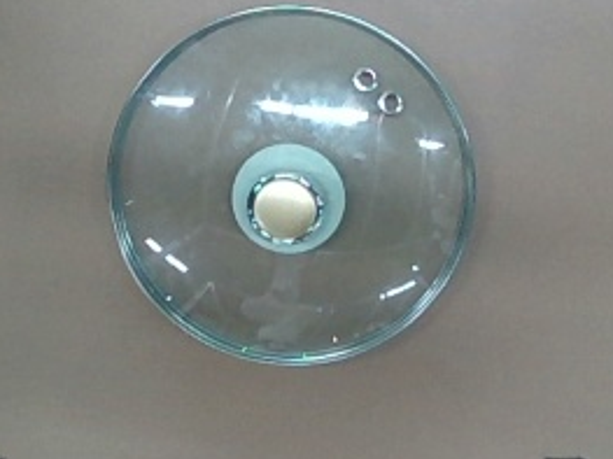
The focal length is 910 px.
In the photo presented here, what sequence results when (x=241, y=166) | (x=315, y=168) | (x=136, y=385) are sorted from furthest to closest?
(x=136, y=385) → (x=241, y=166) → (x=315, y=168)

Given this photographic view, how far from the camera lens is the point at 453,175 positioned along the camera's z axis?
588 millimetres

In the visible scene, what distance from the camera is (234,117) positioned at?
0.586m

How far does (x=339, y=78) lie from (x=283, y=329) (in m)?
0.175

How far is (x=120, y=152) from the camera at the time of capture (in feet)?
1.945

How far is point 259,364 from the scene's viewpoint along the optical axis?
2.071 ft

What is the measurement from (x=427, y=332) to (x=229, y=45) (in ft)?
0.764

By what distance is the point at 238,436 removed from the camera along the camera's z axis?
0.646 meters

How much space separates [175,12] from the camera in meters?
0.569

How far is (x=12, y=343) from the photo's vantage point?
636 millimetres

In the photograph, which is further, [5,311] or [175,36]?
[5,311]

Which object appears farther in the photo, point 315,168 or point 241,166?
point 241,166

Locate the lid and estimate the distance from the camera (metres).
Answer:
(294,185), 0.542 metres

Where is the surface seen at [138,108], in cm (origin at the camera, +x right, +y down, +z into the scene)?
(-10.9, -8.0, 58.6)

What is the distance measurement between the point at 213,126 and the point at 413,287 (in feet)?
0.560

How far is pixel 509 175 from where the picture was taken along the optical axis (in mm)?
587

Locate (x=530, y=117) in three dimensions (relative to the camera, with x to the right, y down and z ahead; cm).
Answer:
(14.5, -7.3, 57.6)

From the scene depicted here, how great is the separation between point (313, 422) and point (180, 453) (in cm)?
9.6
